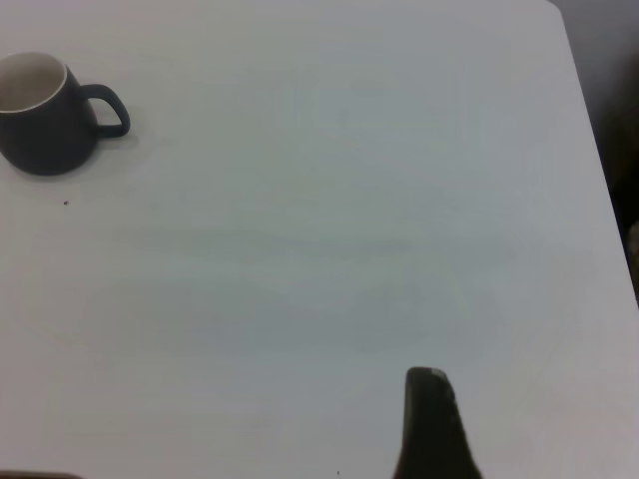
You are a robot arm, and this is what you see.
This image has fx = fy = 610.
> Who's farther from the camera here, point (x=155, y=247) or point (x=573, y=68)?
Point (x=573, y=68)
> Straight-line distance, point (x=155, y=247) to point (x=573, y=68)?
48.6 centimeters
> Let me know the depth of point (x=277, y=316).
51.4 centimeters
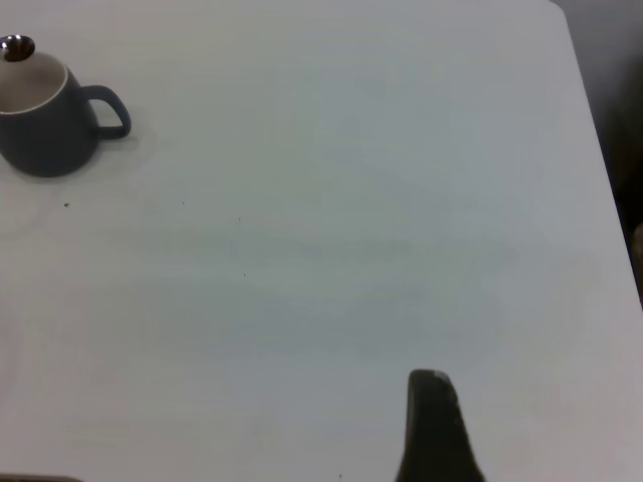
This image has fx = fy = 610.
> Who's farther from the camera here, point (x=113, y=447) or point (x=350, y=43)?
Point (x=350, y=43)
> Straight-line distance, point (x=234, y=386) to point (x=113, y=447)?
9.8 centimeters
> Let me know the depth of point (x=391, y=329).
50.9 centimeters
